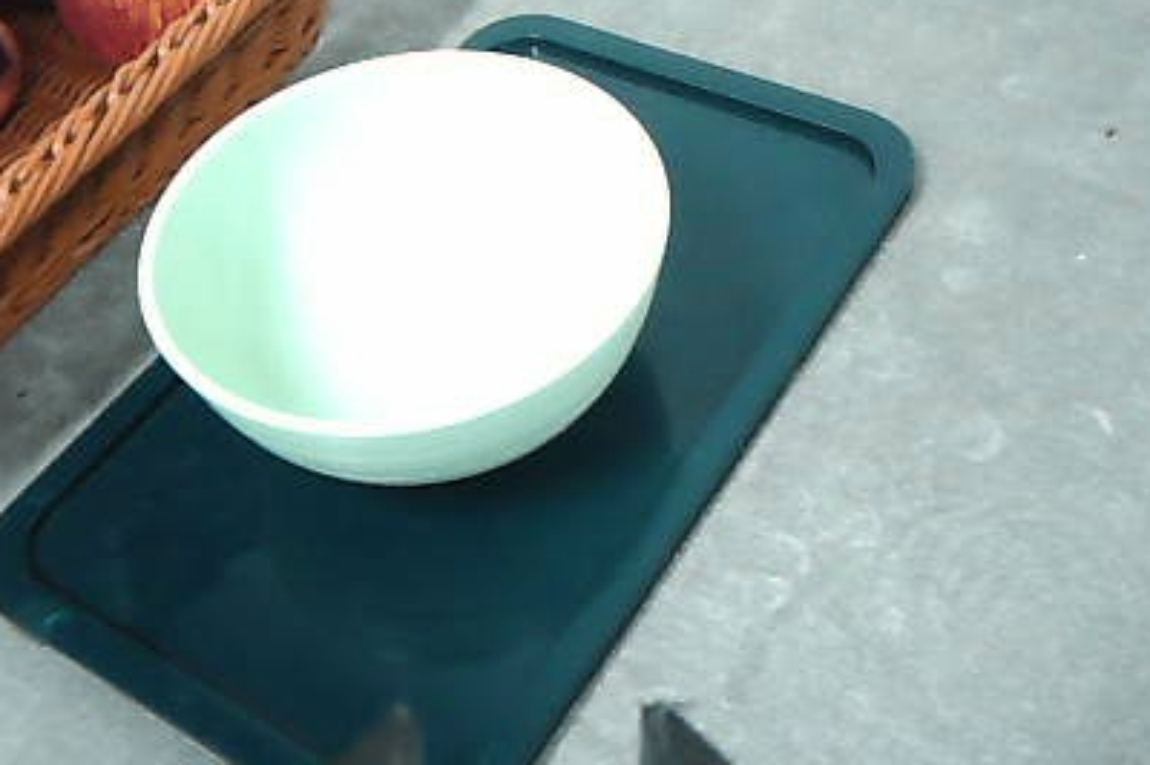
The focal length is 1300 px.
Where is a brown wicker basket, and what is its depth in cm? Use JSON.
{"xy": [35, 197], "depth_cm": 35.6}
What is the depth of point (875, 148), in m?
0.40
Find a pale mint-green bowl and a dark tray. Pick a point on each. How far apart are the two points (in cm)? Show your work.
Pale mint-green bowl: at (401, 268), depth ≈ 36.7 cm
Dark tray: at (265, 602), depth ≈ 33.6 cm
Gap across the image ≈ 9.6 cm
Depth gap = 36.7 − 33.6 = 3.1 cm
Straight-line distance = √(gap across the image² + depth gap²) = √(9.6² + 3.1²) = 10.1 cm
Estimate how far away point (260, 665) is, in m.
0.32
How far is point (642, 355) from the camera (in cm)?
36.9
